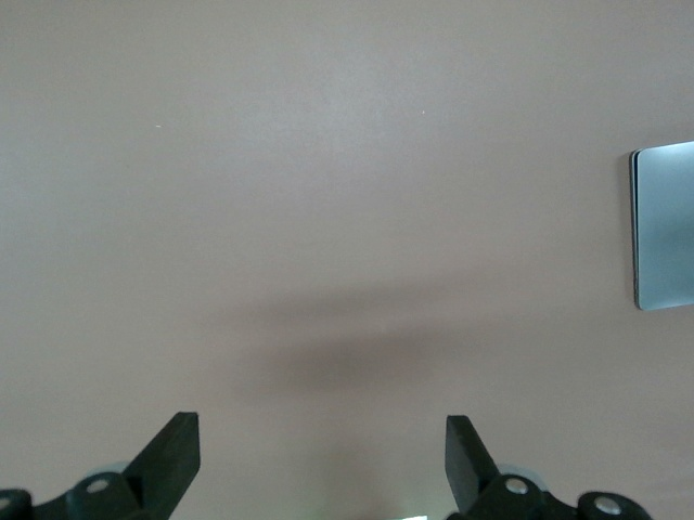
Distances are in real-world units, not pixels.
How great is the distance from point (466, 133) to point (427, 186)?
0.080m

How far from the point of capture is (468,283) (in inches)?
21.66

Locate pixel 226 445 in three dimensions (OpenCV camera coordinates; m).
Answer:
(-0.176, 0.256, 0.591)

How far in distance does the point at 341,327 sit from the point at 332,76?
1.039 feet

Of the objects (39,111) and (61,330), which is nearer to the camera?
(39,111)

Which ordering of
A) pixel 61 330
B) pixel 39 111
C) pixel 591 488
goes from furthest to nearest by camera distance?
pixel 591 488 > pixel 61 330 > pixel 39 111

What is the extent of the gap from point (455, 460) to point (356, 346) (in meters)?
0.433

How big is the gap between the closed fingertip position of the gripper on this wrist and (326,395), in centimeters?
43.1

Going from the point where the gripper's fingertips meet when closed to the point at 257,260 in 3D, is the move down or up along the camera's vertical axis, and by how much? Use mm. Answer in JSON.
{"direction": "up", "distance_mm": 68}

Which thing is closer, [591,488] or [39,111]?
[39,111]

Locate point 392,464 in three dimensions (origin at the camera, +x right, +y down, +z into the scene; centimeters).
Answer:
(5.9, 28.5, 59.6)

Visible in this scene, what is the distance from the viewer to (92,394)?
1.895 ft

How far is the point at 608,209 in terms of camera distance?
1.751 ft

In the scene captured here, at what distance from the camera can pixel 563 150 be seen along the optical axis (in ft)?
1.708

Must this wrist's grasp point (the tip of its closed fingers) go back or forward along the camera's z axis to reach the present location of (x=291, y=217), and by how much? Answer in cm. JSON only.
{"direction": "forward", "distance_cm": 37.1}

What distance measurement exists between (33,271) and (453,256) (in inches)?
21.69

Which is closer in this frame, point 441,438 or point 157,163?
point 157,163

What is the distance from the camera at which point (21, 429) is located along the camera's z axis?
0.586 metres

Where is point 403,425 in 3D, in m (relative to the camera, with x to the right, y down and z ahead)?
(0.075, 0.224, 0.585)

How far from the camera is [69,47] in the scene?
498 mm

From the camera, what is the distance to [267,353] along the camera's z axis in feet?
1.861

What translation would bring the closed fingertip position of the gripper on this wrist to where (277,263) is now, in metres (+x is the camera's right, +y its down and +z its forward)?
(-0.085, -0.063, 0.382)

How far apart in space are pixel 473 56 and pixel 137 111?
41.4 cm

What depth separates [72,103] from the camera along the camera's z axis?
20.08 inches

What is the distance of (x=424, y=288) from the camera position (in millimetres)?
552

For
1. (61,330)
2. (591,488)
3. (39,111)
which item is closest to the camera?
(39,111)

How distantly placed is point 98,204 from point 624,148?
66.7cm
